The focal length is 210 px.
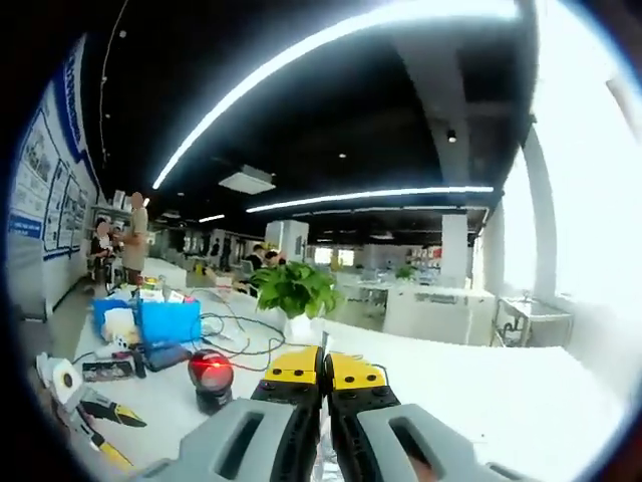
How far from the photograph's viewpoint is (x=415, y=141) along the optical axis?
7.798 feet

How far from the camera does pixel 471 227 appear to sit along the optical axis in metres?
4.894

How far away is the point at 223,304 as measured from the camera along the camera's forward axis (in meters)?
1.130

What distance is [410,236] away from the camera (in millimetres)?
5009

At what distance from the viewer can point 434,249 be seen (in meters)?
4.777

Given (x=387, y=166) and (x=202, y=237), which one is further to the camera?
(x=202, y=237)

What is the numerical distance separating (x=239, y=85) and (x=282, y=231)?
157.79 inches

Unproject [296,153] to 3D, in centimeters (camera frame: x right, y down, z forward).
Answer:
(-58.5, -144.9, 300.6)

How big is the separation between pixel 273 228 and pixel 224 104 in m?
3.836

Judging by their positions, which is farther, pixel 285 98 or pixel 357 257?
pixel 357 257

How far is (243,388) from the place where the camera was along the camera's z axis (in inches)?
15.48

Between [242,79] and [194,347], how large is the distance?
1.992m

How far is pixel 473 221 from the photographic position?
4727 millimetres

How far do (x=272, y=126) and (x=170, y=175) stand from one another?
10.256 ft

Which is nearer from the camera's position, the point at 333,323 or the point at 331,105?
the point at 333,323

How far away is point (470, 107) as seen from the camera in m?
1.542

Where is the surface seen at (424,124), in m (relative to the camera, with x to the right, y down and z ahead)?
(1.056, -1.445, 2.023)
